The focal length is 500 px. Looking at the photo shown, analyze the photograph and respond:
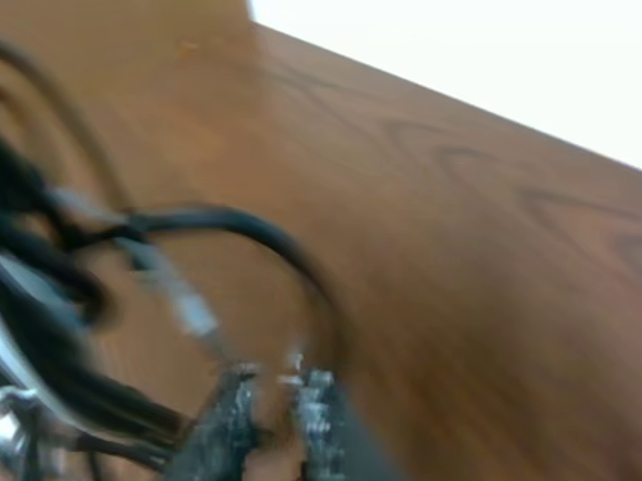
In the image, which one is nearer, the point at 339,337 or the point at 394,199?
the point at 339,337

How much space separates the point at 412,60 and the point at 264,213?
1.079 ft

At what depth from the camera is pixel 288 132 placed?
66.4cm

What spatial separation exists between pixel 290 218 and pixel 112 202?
0.235m

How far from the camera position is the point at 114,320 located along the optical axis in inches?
17.82

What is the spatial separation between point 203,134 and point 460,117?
0.343 m

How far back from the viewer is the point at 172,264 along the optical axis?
50.1 cm

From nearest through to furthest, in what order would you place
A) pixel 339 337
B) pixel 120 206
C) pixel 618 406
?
pixel 618 406 < pixel 339 337 < pixel 120 206

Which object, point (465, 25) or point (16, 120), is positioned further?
point (16, 120)

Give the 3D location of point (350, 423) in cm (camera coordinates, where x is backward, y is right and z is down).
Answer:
(-7.4, 0.4, 2.7)

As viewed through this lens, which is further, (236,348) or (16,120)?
(16,120)

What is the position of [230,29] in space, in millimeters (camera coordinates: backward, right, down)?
(-984, -183, -426)

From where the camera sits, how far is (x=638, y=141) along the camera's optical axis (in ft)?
1.672

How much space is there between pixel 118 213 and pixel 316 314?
0.296m

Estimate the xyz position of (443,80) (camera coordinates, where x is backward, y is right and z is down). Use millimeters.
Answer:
(-673, 160, -212)

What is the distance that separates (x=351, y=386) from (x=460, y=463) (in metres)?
0.089

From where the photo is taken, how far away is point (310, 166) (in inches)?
23.60

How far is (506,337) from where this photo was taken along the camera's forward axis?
1.303 feet

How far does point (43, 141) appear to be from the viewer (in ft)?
2.441

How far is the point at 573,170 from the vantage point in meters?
0.533

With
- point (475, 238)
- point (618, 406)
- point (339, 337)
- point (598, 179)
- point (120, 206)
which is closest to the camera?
point (618, 406)

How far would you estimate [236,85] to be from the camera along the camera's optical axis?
796mm

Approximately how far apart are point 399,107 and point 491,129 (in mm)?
125
